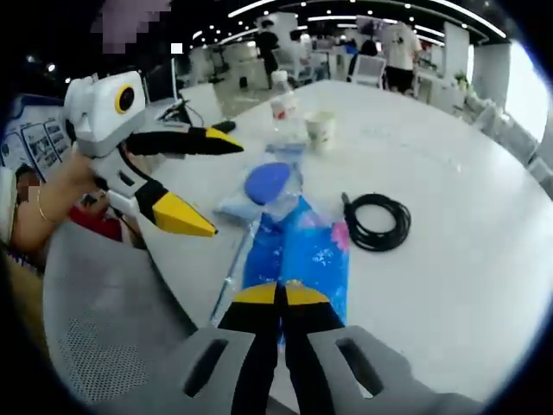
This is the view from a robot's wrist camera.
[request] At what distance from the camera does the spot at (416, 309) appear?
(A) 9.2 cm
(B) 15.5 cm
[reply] B
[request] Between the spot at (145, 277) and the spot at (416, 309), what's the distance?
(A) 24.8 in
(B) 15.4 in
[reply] B
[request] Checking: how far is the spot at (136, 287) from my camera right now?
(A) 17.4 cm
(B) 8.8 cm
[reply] A
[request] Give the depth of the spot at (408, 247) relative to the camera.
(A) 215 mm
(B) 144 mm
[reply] A
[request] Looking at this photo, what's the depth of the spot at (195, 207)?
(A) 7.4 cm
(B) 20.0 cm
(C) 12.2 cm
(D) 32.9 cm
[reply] D
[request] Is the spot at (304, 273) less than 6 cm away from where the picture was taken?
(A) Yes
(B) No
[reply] B
